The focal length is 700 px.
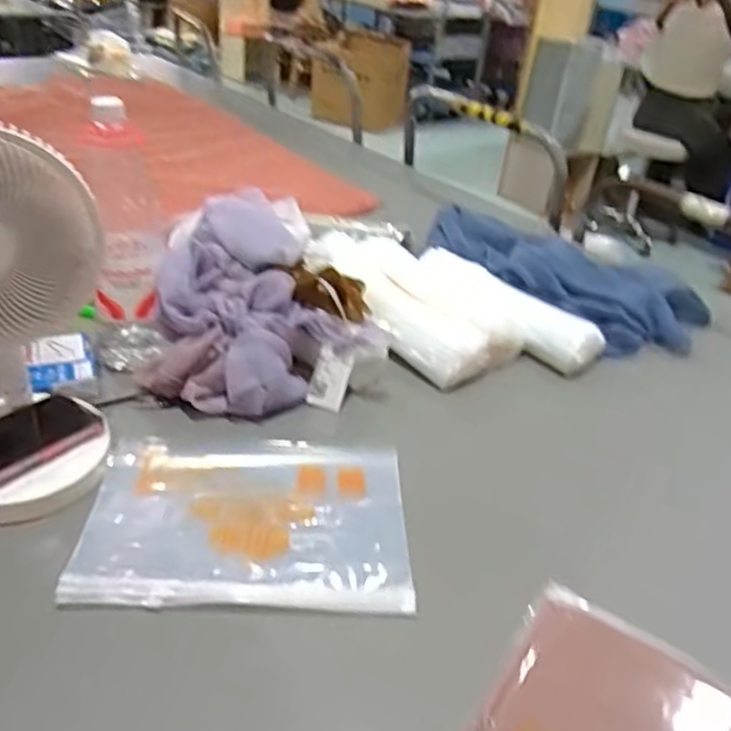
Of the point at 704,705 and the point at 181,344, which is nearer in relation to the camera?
the point at 704,705

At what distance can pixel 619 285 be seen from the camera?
1073mm

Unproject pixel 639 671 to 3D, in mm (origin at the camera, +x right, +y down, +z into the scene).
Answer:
(213, 238, 542)

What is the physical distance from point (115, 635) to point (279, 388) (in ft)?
1.04

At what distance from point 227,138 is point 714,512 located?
1.28 metres

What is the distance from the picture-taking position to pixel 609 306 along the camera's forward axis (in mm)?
1050

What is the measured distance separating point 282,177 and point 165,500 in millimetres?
946

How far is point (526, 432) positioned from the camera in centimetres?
89.7

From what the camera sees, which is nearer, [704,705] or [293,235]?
[704,705]

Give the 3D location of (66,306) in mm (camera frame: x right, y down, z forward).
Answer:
(-271, -53, 633)

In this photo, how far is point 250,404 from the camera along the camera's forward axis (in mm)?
771

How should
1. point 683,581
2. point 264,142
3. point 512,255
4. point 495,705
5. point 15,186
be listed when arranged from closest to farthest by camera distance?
1. point 495,705
2. point 15,186
3. point 683,581
4. point 512,255
5. point 264,142

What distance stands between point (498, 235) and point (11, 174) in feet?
2.52

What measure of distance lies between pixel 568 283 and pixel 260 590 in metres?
0.68

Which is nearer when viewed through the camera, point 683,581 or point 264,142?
point 683,581

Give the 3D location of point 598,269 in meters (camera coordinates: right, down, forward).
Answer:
(0.366, -0.151, 1.094)

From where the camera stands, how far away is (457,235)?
1141 mm

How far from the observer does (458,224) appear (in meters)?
1.17

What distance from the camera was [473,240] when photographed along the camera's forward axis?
3.707 ft

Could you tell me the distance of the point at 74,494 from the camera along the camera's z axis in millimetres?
664

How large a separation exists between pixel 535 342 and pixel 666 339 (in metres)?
0.26

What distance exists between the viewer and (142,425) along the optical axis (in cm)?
76.5

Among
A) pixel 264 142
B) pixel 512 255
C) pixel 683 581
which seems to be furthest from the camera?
pixel 264 142
